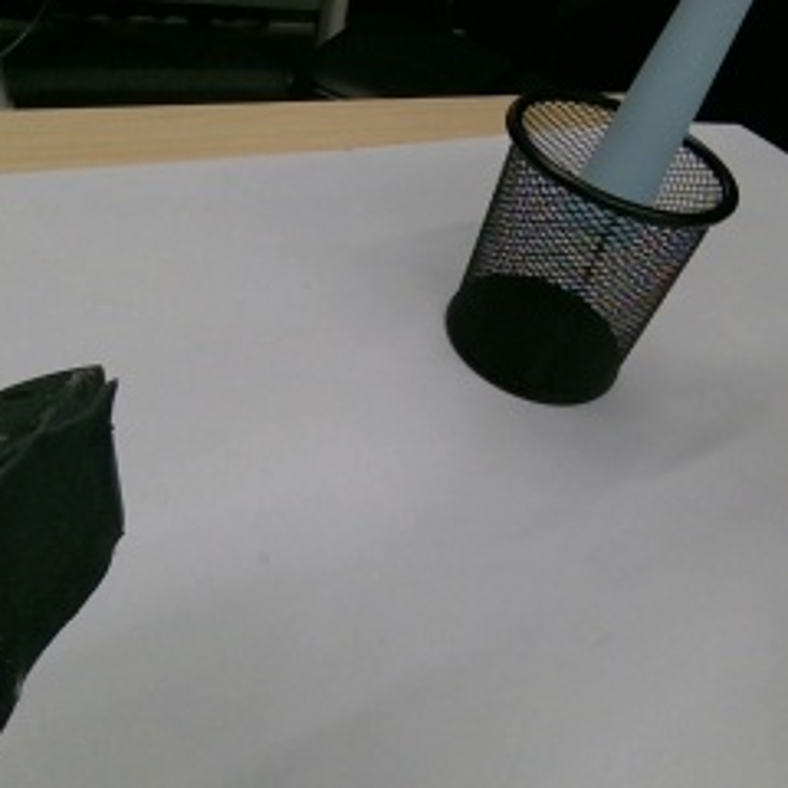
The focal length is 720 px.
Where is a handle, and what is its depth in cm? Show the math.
Location: (661, 90)
Edge pixels: (639, 76), (697, 107)
Apparent size = √((697 - 639)² + (107 - 76)²) = 66 px
Real size ≈ 2.3 cm
Depth = focal length × real size / apparent size = 720 × 2.3 / 66 = 25.1 cm
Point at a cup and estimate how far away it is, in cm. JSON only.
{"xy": [589, 247], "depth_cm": 25.0}
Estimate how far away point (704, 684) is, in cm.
23.1
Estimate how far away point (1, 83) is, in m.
1.444
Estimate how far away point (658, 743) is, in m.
0.213
